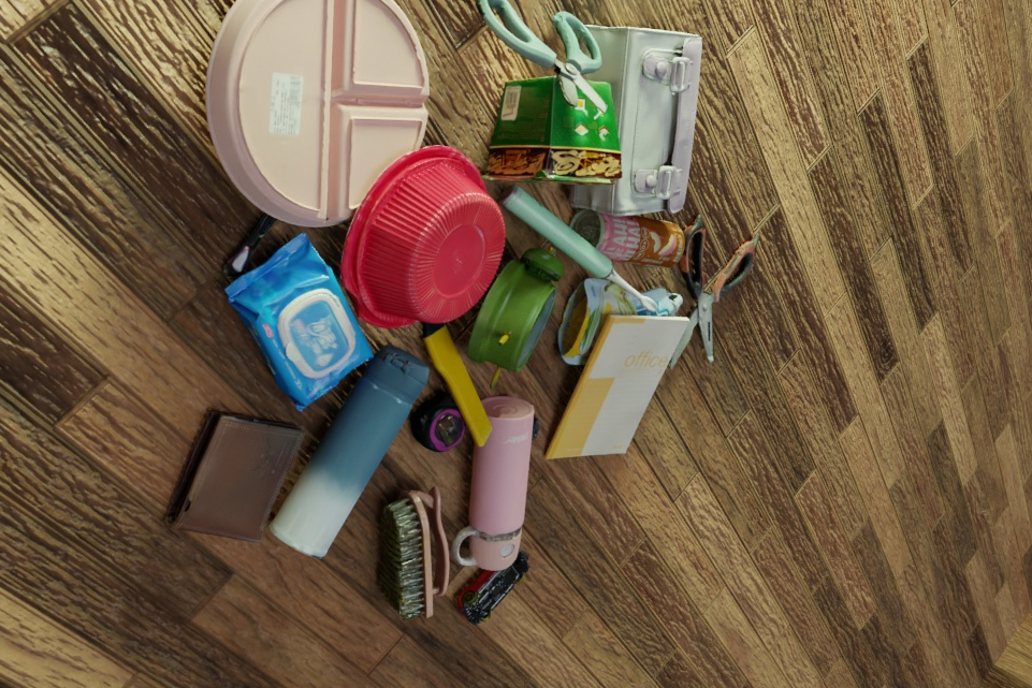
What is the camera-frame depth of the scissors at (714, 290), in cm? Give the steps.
Opposite edges: (706, 233), (669, 367)
Real size across the view: about 18.3 cm
Apparent size = sqrt((706 - 669)^2 + (367 - 233)^2) = 139 px
Focal length: about 990 px
Distance from the camera = focal length * real size / apparent size = 990 * 18.3 / 139 = 130.3 cm
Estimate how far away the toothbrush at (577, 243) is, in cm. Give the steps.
Opposite edges: (508, 194), (655, 309)
Real size across the view: about 20.4 cm
Apparent size = sqrt((655 - 508)^2 + (309 - 194)^2) = 187 px
Distance from the camera = focal length * real size / apparent size = 990 * 20.4 / 187 = 108.0 cm
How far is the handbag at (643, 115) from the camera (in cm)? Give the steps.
Opposite edges: (646, 28), (626, 215)
Real size across the view: about 20.8 cm
Apparent size = sqrt((646 - 626)^2 + (215 - 28)^2) = 188 px
Distance from the camera = focal length * real size / apparent size = 990 * 20.8 / 188 = 109.5 cm
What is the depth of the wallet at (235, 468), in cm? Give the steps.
Opposite edges: (259, 418), (211, 535)
Real size across the view: about 12.0 cm
Apparent size = sqrt((259 - 211)^2 + (535 - 418)^2) = 126 px
Distance from the camera = focal length * real size / apparent size = 990 * 12.0 / 126 = 94.3 cm
